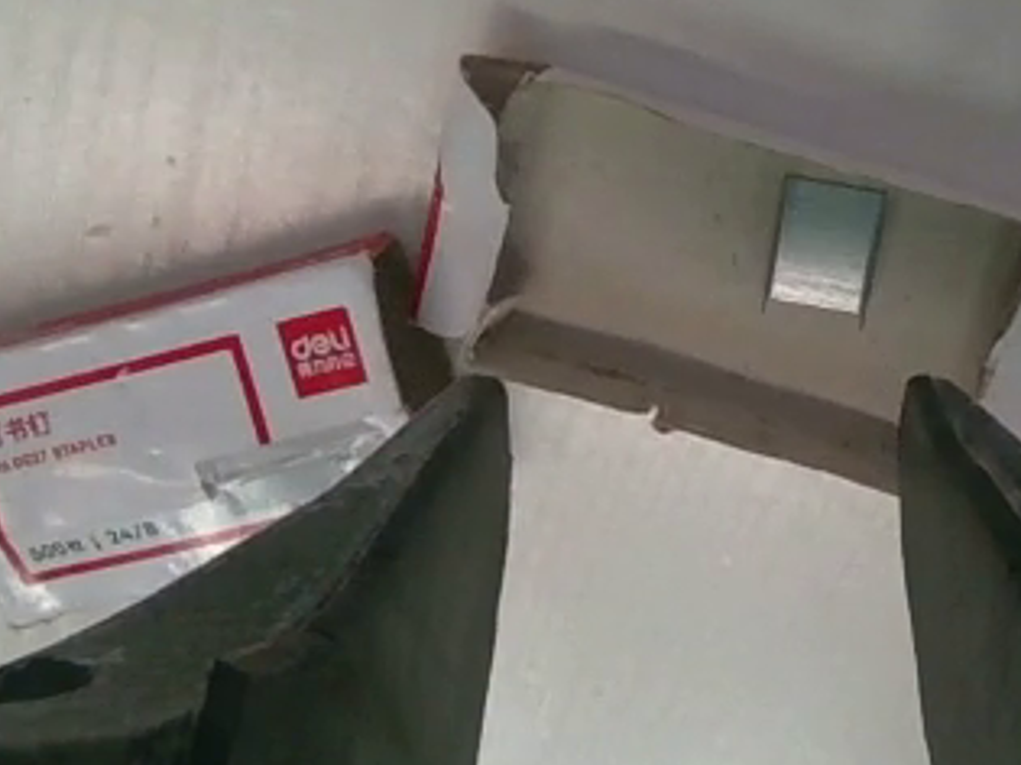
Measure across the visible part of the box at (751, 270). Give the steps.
Real size ≈ 4.4 cm
Edge pixels: (703, 436), (802, 100)
Size in the image = √((802 − 703)² + (436 − 100)²) = 350 px
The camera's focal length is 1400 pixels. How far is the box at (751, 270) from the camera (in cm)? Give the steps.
Depth = focal length × real size ÷ size in the image = 1400 × 4.4 ÷ 350 = 17.6 cm
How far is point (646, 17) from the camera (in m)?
0.17
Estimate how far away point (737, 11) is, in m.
0.17
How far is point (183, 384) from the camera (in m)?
0.17
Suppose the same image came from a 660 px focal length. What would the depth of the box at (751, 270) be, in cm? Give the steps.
Depth = focal length × real size ÷ size in the image = 660 × 4.4 ÷ 350 = 8.3 cm
